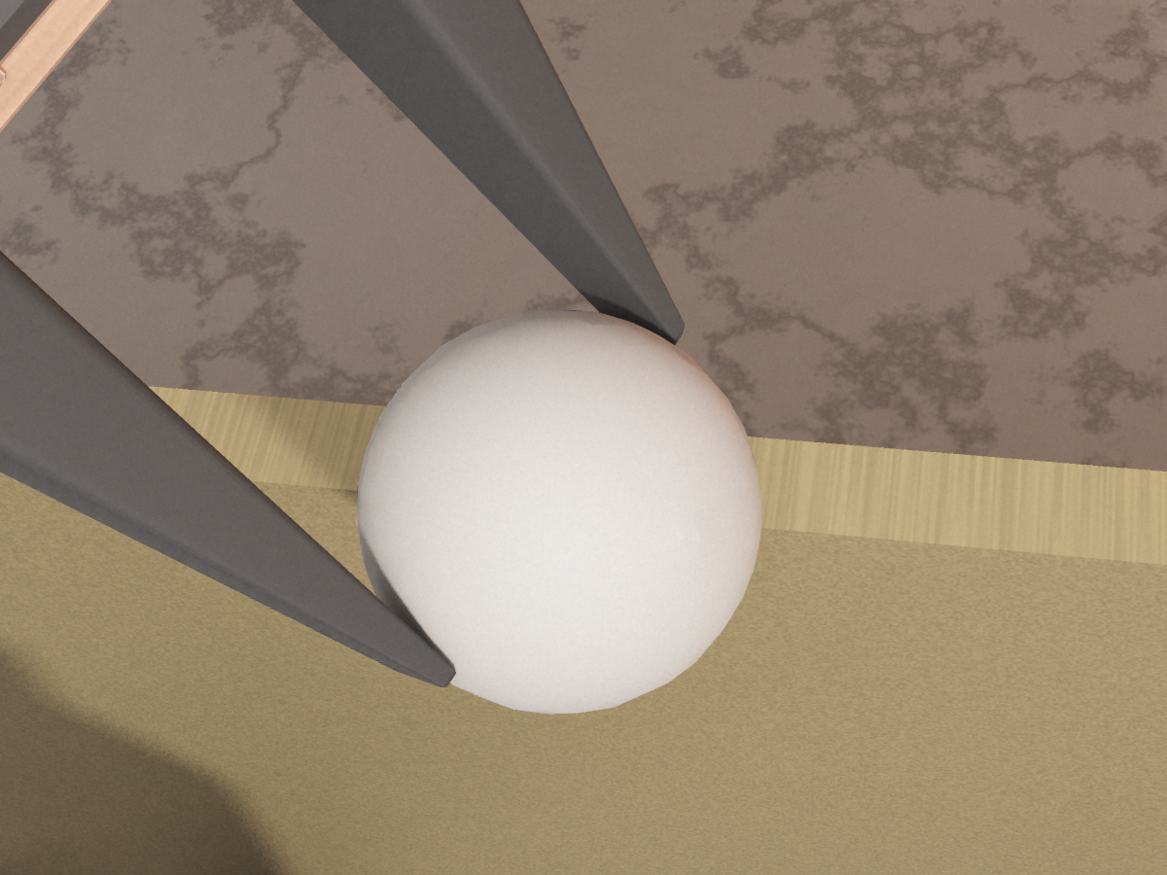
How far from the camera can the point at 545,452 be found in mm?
294

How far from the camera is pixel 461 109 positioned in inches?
11.79

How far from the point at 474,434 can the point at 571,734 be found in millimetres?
178

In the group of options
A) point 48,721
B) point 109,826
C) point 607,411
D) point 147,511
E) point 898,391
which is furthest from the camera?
point 898,391

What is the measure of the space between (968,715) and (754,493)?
0.13 m

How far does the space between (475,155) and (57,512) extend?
14.8 cm

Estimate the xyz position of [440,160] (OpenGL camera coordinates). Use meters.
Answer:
(-0.126, 0.244, -1.732)

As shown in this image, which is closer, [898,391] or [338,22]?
[338,22]

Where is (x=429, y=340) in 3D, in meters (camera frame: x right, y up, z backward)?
(-0.127, 0.080, -1.623)

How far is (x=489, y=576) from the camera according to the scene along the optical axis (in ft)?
0.97

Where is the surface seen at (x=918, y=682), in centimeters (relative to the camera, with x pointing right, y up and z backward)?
(7.0, -5.1, -41.0)

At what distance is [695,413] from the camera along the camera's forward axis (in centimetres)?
30.6

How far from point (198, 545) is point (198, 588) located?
161 millimetres

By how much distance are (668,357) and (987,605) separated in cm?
10.2

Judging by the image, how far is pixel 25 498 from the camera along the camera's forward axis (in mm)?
406

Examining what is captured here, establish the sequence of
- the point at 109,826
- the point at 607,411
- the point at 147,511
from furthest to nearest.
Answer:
the point at 109,826 > the point at 607,411 > the point at 147,511

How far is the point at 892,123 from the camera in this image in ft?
5.59

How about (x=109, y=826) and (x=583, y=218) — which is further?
(x=109, y=826)

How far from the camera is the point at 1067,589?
36.8cm

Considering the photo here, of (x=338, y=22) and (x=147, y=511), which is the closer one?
(x=147, y=511)

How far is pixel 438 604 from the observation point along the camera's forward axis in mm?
301

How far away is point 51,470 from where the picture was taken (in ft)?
0.83

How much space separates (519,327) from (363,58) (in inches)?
1.90
